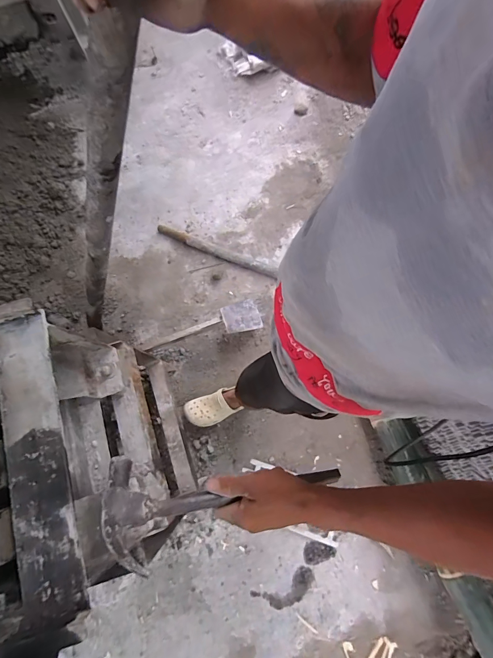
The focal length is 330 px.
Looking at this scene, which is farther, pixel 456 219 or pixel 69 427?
pixel 69 427

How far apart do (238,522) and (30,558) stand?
333 mm

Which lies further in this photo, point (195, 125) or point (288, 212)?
point (195, 125)

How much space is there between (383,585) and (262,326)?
3.179ft

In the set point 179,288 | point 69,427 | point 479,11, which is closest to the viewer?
point 479,11

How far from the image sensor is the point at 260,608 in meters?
1.122

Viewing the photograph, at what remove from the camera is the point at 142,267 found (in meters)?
1.466

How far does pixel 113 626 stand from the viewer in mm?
1131

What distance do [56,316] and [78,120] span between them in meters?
0.998

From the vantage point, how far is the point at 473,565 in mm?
287

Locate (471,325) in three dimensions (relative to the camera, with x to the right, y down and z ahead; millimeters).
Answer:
(124, -2, 184)

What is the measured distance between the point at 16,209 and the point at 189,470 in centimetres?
132.8

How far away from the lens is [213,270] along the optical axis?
143.3cm

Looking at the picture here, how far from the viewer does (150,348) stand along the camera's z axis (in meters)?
1.294

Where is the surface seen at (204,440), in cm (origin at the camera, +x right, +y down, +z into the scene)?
(-15.5, 41.2, 123.5)

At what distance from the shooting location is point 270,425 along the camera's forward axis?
1.254 metres

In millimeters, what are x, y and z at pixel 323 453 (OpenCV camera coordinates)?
(284, 461, 1230)

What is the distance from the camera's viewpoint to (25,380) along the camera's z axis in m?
0.540

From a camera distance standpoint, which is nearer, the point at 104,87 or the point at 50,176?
the point at 104,87

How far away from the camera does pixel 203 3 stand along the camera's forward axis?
0.889 feet

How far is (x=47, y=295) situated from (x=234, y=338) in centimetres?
82.3

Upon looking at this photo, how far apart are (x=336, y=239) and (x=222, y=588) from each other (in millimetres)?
1305

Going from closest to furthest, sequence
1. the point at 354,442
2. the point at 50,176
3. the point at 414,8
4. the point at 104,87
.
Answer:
the point at 414,8 → the point at 104,87 → the point at 354,442 → the point at 50,176
